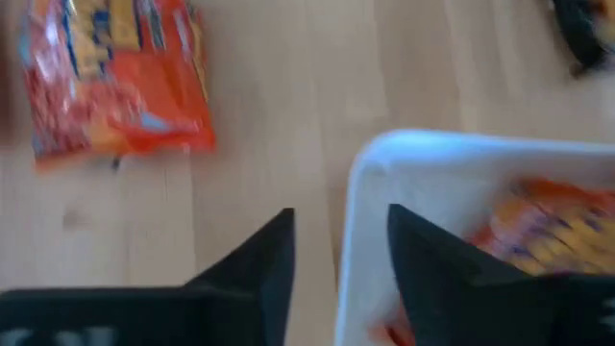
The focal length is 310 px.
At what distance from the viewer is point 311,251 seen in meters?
0.204

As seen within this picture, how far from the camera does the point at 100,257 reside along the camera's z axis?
0.212 m

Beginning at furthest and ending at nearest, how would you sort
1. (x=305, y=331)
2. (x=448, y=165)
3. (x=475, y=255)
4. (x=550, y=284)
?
(x=305, y=331) → (x=448, y=165) → (x=475, y=255) → (x=550, y=284)

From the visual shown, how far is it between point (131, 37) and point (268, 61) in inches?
3.38

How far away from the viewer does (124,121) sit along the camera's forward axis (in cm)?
17.8

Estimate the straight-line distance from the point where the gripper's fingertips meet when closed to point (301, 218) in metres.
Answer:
0.100

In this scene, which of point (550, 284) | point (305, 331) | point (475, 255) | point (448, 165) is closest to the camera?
point (550, 284)

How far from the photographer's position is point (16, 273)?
214 millimetres

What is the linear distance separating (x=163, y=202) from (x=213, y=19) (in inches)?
5.36

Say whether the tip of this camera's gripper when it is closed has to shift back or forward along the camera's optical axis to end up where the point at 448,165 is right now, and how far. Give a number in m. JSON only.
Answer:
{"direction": "forward", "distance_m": 0.066}

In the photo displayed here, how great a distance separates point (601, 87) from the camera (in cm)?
20.5

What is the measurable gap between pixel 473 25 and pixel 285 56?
0.132 metres

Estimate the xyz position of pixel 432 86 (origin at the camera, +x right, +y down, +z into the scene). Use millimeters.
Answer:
(85, -59, 213)

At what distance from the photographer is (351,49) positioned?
8.63 inches

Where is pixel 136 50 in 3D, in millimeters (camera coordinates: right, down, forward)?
(-102, -73, 184)

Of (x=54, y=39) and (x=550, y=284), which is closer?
(x=550, y=284)

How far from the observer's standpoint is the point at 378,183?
20.1 cm

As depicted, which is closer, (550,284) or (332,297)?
(550,284)

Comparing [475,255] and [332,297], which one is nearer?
[475,255]

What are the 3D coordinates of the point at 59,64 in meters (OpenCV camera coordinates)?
(-0.143, -0.062, 0.178)

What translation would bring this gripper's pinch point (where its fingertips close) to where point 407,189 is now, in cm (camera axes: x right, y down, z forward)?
(5.0, -0.9, 8.1)

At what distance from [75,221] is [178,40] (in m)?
0.143

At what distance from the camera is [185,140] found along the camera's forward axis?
0.187 m

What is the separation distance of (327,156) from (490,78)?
123 mm

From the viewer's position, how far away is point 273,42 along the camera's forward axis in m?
0.223

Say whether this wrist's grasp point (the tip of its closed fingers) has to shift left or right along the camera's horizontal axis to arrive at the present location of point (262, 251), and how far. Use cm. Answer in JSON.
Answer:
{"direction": "left", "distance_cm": 2.1}

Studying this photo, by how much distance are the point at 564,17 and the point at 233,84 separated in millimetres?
224
